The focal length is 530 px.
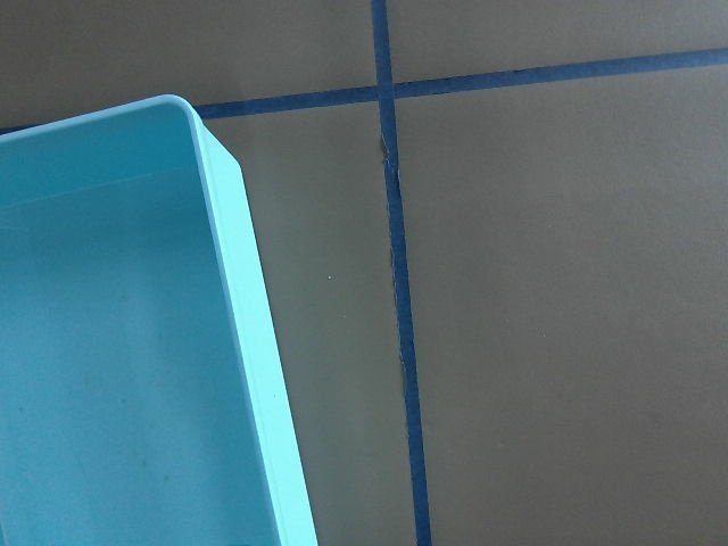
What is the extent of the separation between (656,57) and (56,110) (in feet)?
1.350

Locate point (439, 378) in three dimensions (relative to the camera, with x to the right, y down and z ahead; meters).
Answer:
(0.051, 0.073, 0.360)

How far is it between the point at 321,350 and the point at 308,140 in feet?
0.475

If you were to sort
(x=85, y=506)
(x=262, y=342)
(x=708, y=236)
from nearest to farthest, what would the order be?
(x=262, y=342) < (x=708, y=236) < (x=85, y=506)

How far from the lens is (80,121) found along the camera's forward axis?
26.2cm

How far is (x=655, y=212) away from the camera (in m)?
0.348

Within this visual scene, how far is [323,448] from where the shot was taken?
0.365 m

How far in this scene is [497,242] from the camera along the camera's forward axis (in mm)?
355

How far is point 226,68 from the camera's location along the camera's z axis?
0.362 meters

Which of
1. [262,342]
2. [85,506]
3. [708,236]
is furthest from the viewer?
[85,506]

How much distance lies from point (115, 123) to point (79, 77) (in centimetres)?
13.5

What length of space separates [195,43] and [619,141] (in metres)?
0.295

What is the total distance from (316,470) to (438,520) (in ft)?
0.297

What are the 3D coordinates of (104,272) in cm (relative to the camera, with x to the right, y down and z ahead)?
(-18.2, 0.1, 36.7)

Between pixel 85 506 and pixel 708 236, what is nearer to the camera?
pixel 708 236

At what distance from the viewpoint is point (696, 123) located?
345mm

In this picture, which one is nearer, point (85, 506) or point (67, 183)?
point (67, 183)

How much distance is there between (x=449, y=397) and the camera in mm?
359

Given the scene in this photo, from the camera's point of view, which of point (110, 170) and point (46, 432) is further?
point (46, 432)

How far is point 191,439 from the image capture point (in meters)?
0.366

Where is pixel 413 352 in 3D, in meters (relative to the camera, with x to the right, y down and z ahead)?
(0.033, 0.055, 0.360)

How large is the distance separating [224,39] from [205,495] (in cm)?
31.6

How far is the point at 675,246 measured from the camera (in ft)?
1.142
